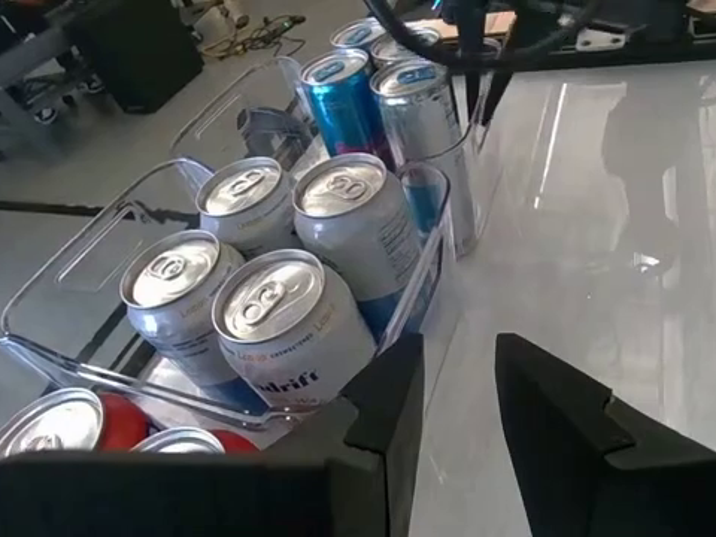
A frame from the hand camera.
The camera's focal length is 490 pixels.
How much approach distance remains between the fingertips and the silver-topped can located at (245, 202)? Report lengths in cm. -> 17.6
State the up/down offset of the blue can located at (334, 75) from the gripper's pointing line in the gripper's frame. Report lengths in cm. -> up: 7.1
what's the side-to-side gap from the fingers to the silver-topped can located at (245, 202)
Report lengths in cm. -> left: 11.2
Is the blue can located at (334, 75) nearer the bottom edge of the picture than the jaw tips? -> no
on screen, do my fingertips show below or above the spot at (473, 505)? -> above
